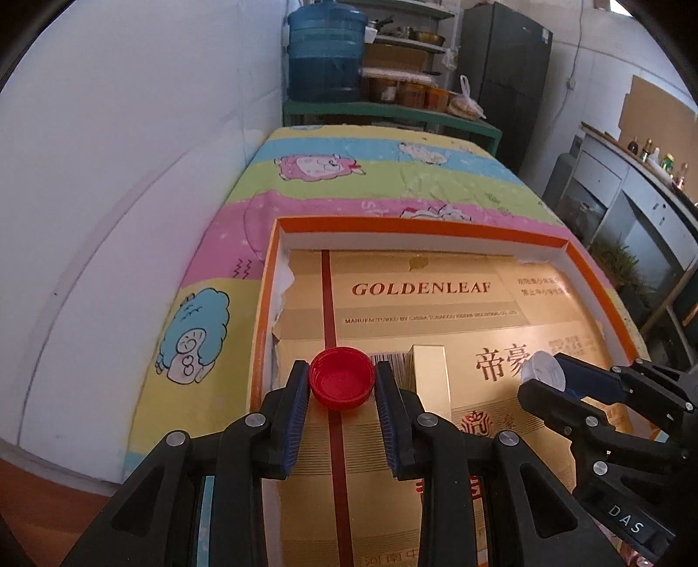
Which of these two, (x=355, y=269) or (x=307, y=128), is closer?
(x=355, y=269)

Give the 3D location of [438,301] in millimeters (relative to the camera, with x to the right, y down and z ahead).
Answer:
(68, 1, 184)

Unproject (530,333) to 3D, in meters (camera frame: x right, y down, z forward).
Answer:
(0.139, 0.026, 0.165)

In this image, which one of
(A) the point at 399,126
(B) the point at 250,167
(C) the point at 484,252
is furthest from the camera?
(A) the point at 399,126

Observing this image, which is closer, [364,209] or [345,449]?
[345,449]

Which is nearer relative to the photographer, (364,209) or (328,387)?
(328,387)

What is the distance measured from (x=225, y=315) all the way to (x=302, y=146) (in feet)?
1.184

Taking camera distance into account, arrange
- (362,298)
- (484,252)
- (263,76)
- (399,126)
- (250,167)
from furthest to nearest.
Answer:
(399,126)
(263,76)
(250,167)
(484,252)
(362,298)

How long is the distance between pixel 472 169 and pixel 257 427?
487 millimetres

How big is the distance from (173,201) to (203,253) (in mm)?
54

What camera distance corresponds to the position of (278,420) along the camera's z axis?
0.079 meters

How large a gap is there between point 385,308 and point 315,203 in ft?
0.491

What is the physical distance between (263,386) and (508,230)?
23.2 cm

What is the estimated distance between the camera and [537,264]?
0.224 m

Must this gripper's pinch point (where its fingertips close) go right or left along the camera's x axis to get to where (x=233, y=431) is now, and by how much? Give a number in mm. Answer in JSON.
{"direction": "left", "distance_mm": 34}

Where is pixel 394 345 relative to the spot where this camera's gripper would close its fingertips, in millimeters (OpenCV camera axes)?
(30, -8, 24)

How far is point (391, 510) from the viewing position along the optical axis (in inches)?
3.90

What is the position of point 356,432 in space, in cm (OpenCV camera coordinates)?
(0.6, 6.7, 12.4)

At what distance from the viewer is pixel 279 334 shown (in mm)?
155

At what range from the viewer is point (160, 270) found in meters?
0.163

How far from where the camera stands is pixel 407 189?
303 millimetres

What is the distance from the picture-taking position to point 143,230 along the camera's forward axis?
13.9cm

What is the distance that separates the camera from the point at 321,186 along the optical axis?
0.971ft

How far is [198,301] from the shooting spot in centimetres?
17.3

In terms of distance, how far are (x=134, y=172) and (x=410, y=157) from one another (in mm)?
395

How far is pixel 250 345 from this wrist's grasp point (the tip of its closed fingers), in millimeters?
60

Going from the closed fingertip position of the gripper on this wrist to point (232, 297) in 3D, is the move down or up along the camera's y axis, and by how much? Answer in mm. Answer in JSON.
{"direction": "up", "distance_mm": 36}
